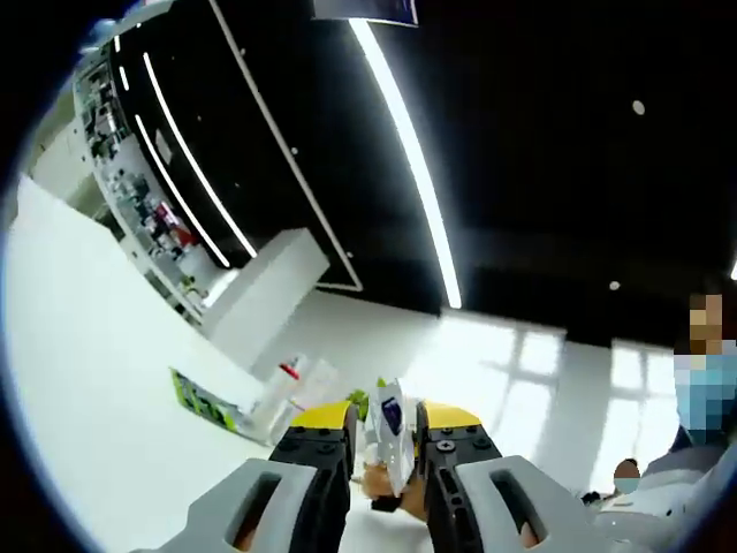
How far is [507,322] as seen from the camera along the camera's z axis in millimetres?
2747

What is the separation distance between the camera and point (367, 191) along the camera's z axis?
2540 millimetres

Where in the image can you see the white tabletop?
(92, 379)

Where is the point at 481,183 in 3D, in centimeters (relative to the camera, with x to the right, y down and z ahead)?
(91.0, -97.2, 191.2)

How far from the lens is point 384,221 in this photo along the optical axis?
276.2cm

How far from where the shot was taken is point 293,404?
1.147ft

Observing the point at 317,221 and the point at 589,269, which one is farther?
the point at 317,221

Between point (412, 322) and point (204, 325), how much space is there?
2.728m

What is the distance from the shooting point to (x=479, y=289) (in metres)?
2.831

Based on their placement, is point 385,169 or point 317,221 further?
point 317,221

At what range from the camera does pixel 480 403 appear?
223.6cm

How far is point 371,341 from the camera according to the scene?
3.274 m

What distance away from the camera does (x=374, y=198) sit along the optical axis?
101.30 inches

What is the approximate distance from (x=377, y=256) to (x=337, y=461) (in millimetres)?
3208

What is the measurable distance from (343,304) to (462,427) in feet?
13.066

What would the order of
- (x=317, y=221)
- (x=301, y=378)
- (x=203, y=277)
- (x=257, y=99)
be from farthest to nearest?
(x=203, y=277)
(x=317, y=221)
(x=257, y=99)
(x=301, y=378)

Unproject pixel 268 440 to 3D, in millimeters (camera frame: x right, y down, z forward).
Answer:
(-180, 239, 311)

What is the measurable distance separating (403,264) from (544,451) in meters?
2.757
